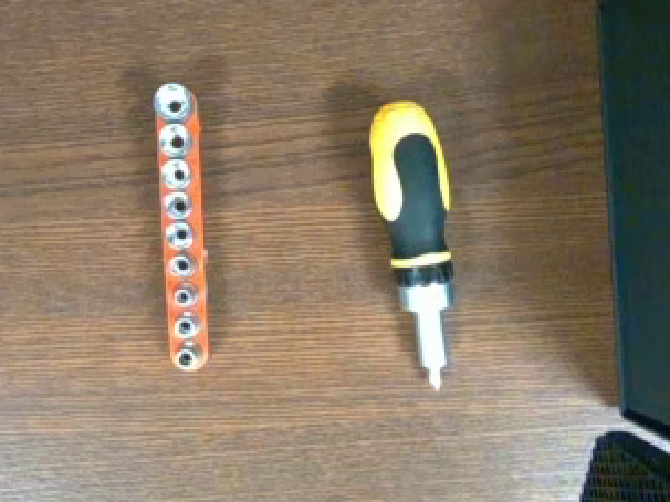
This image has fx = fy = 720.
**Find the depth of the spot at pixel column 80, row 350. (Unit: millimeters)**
around 308 millimeters

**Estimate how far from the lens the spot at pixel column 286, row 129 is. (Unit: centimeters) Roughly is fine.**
around 31 centimeters

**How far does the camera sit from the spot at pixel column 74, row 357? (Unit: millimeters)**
around 308 millimeters

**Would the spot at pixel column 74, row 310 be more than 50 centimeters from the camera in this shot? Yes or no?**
no

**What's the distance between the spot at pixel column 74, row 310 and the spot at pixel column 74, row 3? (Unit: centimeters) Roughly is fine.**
around 14 centimeters

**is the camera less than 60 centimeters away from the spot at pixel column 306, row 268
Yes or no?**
yes

